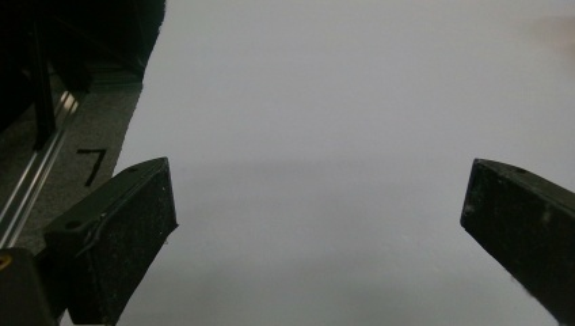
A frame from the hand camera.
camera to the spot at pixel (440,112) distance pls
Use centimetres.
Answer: roughly 20 cm
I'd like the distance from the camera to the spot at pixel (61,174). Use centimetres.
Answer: roughly 103 cm
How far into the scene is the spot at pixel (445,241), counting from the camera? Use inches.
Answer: roughly 5 in
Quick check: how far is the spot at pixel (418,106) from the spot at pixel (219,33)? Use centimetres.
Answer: roughly 18 cm
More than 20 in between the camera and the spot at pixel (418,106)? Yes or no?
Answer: no
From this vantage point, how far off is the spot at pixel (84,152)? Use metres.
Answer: roughly 1.09 m
